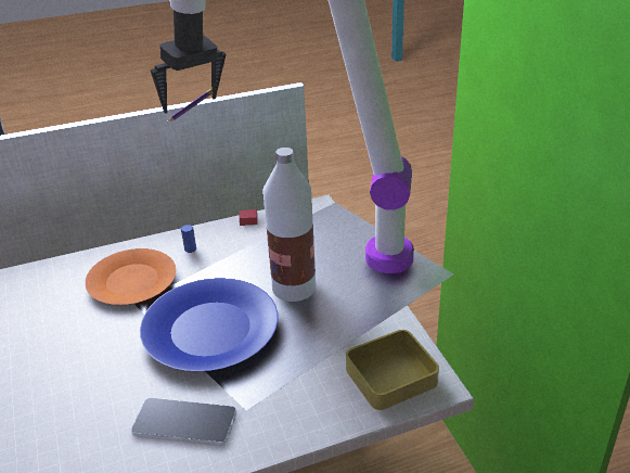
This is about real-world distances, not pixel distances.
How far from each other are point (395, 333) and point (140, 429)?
46.1cm

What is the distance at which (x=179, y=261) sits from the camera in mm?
1598

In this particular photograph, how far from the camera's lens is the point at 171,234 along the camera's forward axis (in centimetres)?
167.9

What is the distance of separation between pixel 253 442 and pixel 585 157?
77.2cm

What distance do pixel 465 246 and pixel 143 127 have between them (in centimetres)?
83.8

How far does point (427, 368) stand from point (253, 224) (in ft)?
1.88

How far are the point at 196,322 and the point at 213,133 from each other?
0.55 metres

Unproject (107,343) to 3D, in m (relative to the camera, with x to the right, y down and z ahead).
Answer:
(-0.380, 0.197, 1.408)

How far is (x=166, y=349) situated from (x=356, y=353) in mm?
343

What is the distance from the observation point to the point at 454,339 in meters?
2.11

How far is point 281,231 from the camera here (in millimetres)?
1384

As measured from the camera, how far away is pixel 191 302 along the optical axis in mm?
1480

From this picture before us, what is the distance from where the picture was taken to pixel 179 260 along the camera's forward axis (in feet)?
5.25

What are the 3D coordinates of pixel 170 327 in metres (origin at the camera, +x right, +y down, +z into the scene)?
(-0.270, 0.170, 1.429)

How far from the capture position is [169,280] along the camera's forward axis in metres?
1.53

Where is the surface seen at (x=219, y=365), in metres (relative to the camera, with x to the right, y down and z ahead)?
(-0.166, 0.224, 1.324)

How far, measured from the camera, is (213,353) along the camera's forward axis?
136.9cm

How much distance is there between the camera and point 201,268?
157.8 cm
